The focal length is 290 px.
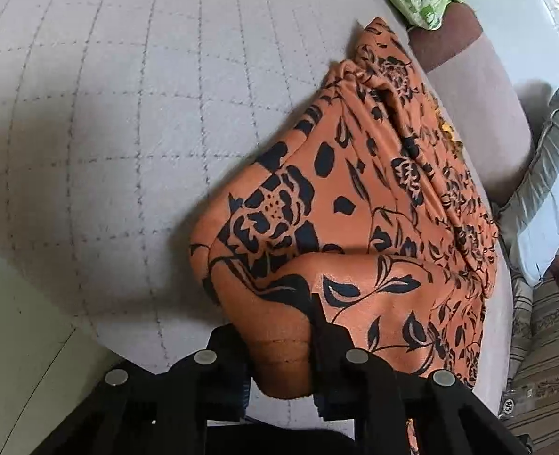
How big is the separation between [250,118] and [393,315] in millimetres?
158

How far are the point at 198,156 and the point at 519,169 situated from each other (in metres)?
0.886

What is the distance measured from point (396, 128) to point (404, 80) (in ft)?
0.279

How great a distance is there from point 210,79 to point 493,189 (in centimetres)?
85.2

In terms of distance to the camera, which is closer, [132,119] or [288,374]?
[288,374]

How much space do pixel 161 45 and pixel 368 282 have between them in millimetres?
189

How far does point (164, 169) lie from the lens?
131 millimetres

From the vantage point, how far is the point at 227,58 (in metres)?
0.167

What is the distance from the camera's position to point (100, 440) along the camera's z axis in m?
0.045

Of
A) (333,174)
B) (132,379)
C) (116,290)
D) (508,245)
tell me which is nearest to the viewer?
(132,379)

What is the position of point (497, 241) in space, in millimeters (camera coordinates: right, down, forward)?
(631, 41, 669)

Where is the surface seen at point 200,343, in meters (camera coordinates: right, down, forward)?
(-0.038, 0.056, 0.129)

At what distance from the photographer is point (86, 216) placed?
0.348ft

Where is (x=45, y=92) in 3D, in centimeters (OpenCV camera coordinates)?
(-11.3, -6.6, 9.5)

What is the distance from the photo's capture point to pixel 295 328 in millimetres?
99

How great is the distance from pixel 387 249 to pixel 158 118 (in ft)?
0.584

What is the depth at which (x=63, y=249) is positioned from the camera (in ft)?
0.322

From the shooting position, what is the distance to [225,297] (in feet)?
0.372

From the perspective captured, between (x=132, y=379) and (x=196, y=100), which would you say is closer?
(x=132, y=379)

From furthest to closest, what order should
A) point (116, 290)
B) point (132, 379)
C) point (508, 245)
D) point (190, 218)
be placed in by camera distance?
point (508, 245), point (190, 218), point (116, 290), point (132, 379)

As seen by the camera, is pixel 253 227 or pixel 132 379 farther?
pixel 253 227

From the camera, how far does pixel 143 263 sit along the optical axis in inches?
4.70

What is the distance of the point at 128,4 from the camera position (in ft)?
0.412
